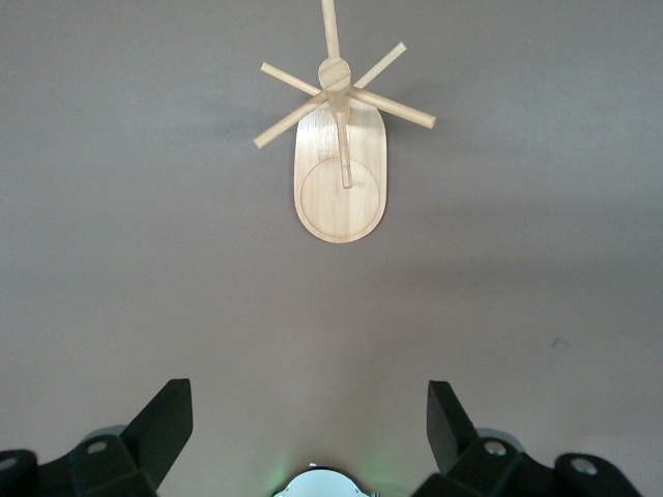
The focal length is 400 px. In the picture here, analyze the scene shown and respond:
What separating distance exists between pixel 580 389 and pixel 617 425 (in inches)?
3.85

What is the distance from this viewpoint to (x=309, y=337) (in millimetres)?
668

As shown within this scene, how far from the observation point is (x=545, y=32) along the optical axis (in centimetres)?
55.2

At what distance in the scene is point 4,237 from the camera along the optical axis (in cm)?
64.5

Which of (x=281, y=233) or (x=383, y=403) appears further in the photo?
(x=383, y=403)

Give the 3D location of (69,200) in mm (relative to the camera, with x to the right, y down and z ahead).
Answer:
(-418, -83, 628)

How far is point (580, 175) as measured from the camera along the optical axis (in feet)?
1.95

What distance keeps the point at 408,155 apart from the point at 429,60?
0.13 meters

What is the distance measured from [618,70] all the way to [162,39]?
64.9 centimetres

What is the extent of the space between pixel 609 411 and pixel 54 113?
3.335ft

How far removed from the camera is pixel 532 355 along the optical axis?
2.171 ft

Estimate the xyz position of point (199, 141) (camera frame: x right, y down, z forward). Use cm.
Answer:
(-20.3, -16.8, 60.1)

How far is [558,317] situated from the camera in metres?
0.65

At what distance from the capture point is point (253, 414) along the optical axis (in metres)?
0.71

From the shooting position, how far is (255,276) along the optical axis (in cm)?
64.7

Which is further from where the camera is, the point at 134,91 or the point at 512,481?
the point at 134,91

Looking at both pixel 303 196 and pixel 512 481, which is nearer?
pixel 512 481
